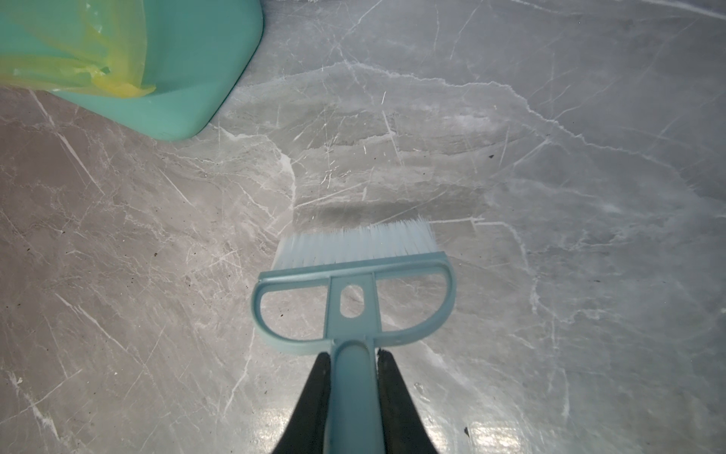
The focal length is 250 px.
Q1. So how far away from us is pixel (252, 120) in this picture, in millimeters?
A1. 259mm

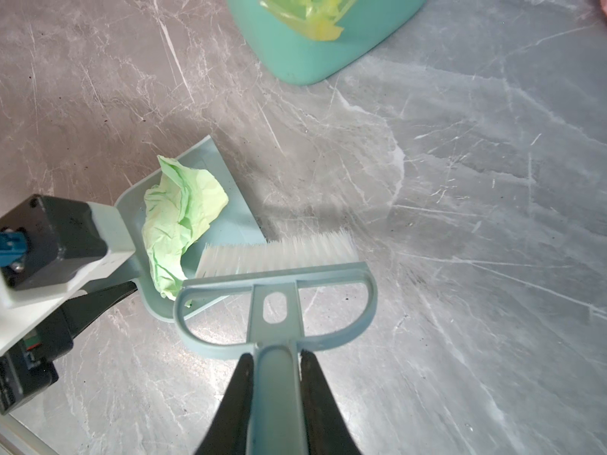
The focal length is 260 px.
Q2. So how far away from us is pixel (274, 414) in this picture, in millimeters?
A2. 66mm

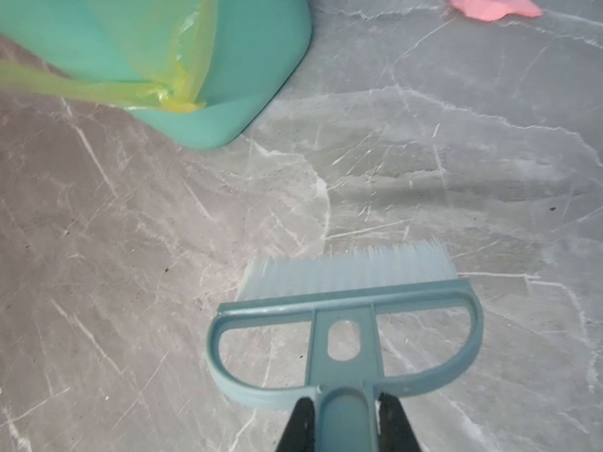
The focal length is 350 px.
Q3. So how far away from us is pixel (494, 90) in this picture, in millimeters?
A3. 261mm

